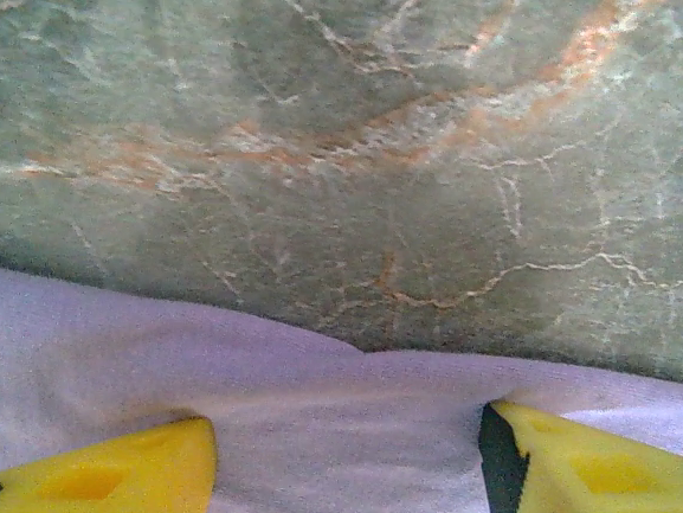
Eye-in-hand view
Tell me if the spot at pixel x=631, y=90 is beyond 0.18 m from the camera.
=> No
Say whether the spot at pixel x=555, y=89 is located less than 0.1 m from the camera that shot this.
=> Yes
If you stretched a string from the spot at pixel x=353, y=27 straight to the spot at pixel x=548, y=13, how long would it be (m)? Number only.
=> 0.029
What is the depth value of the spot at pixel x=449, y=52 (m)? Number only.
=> 0.070
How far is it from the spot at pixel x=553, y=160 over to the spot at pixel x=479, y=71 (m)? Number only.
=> 0.019
